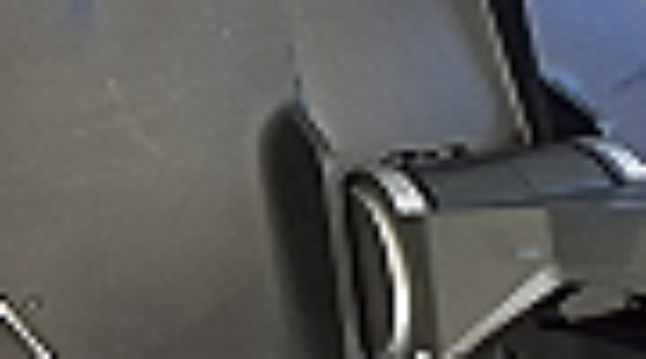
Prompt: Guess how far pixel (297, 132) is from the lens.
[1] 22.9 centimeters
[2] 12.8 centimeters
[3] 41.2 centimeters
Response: [3]

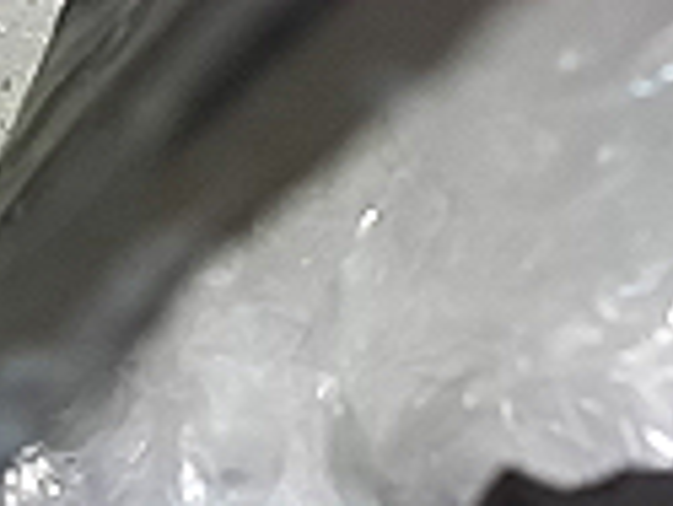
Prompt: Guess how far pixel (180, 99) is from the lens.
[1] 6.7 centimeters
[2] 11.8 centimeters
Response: [2]

